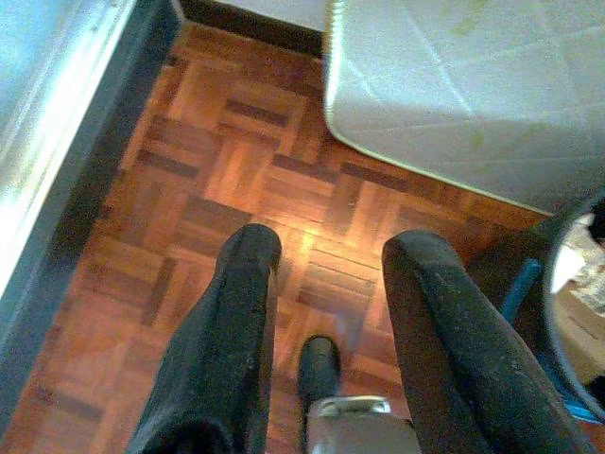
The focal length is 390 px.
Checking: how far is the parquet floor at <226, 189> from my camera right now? 69.1 cm.
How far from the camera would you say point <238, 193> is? 69.0 cm.
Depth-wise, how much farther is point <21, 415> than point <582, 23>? 33.4 cm.
